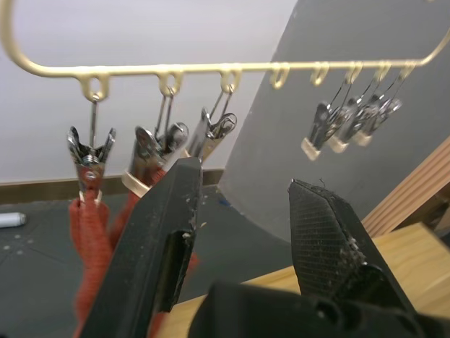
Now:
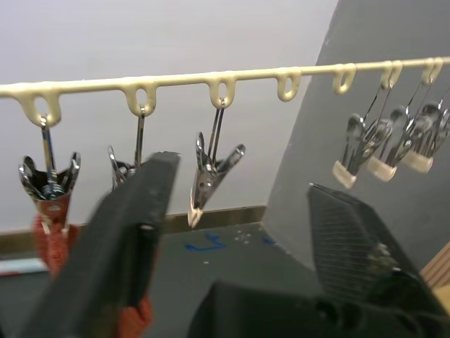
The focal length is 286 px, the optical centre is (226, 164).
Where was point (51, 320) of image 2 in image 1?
on the gripper
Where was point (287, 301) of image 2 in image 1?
on the gripper
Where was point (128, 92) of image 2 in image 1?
moved
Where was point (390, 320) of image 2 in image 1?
on the gripper
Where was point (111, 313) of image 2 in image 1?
on the gripper
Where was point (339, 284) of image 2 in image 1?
on the gripper
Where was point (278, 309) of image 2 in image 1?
on the gripper
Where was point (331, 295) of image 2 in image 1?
on the gripper
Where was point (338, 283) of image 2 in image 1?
on the gripper
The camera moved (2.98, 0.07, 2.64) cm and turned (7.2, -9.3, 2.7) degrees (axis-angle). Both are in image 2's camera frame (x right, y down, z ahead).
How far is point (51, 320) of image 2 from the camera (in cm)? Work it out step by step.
In image 1: it moves with the camera, so can't triangulate
Estimated depth ≈ 6.4 cm
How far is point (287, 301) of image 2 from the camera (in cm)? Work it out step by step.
In image 1: it moves with the camera, so can't triangulate
Estimated depth ≈ 5.4 cm
